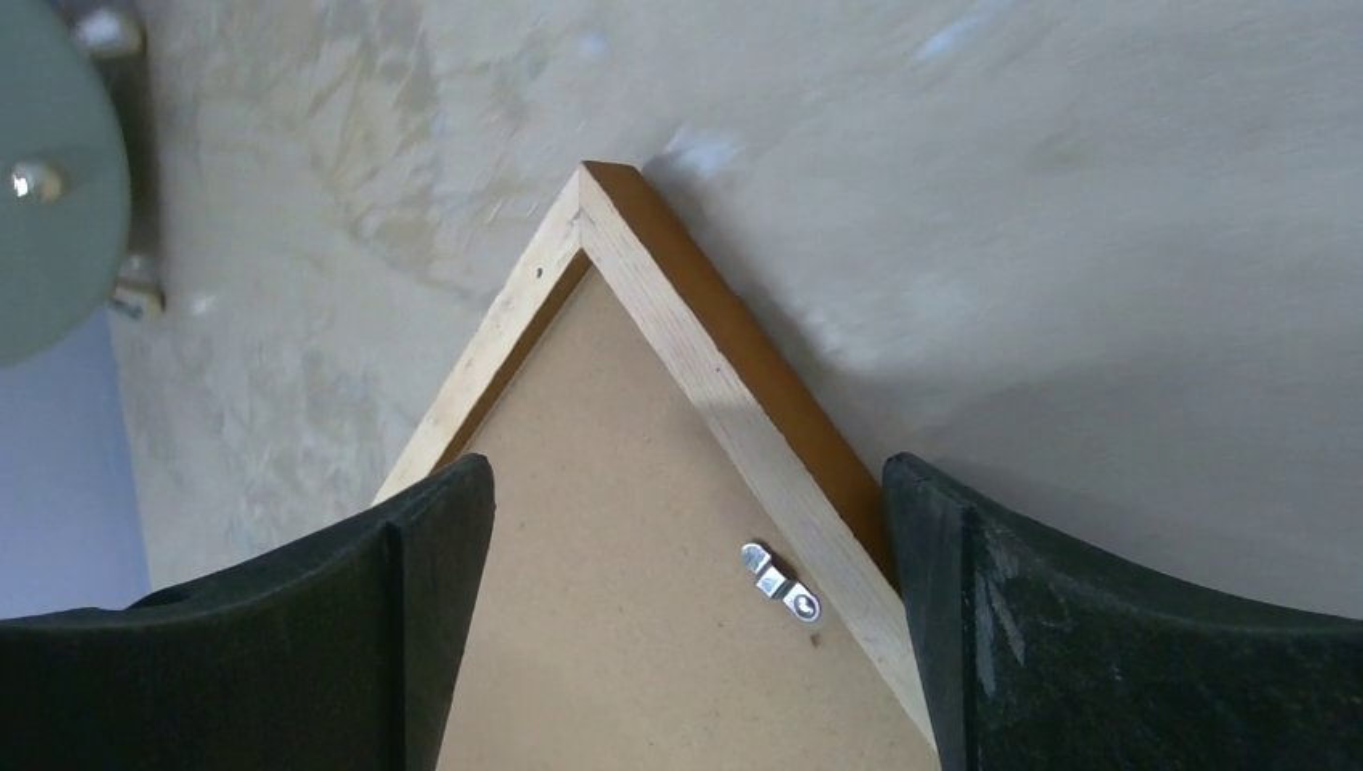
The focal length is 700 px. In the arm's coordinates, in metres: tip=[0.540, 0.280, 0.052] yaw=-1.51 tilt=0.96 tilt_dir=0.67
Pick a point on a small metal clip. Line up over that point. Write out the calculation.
Small metal clip: at (778, 585)
Spot straight below the gripper: (725, 456)
Error right in the picture ≈ 0.007 m
Error up in the picture ≈ -0.034 m
Picture right, in the arm's axes = (cos(yaw), sin(yaw)) = (cos(-1.51), sin(-1.51)) = (0.061, -0.998)
Picture up, in the arm's axes = (-sin(yaw), cos(yaw)) = (0.998, 0.061)
Move = error right · picture right + error up · picture up = 0.007 · (0.061, -0.998) + (-0.034) · (0.998, 0.061) = (-0.034, -0.009) m
New position = tip + move = (0.540, 0.280) + (-0.034, -0.009) = (0.506, 0.271) m
Length of the move = √((-0.034)² + (-0.009)²) = 0.035 m
Already lined up (within 0.02 m)? 0.035 ≥ 0.02, so no
